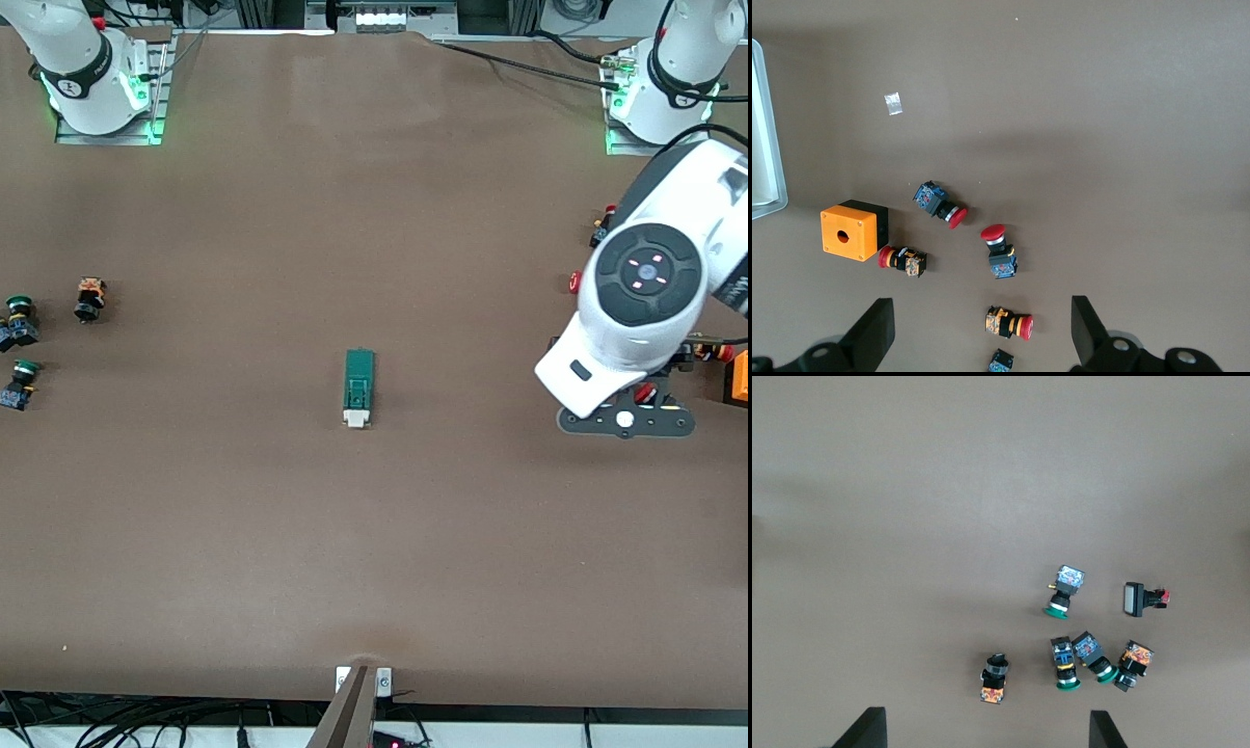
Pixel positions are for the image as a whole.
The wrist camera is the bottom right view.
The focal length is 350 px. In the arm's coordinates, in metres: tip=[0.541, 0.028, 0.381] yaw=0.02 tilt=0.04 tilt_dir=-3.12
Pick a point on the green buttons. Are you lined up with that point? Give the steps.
Green buttons: pixel (1088, 654)
Spot straight below the gripper: (1015, 600)
Offset right in the picture ≈ 0.110 m
Offset up in the picture ≈ -0.079 m
Picture right, in the arm's axes = (cos(yaw), sin(yaw)) = (cos(0.02), sin(0.02)) = (1.000, 0.020)
Picture up, in the arm's axes = (-sin(yaw), cos(yaw)) = (-0.020, 1.000)
Move = offset right × picture right + offset up × picture up = 0.110 × (1.000, 0.020) + (-0.079) × (-0.020, 1.000) = (0.112, -0.077) m
Target = tip + move = (0.541, 0.028) + (0.112, -0.077) = (0.653, -0.049) m
Distance to move = √(0.112² + (-0.077)²) = 0.136 m
Lined up (within 0.02 m)? 0.136 ≥ 0.02, so no
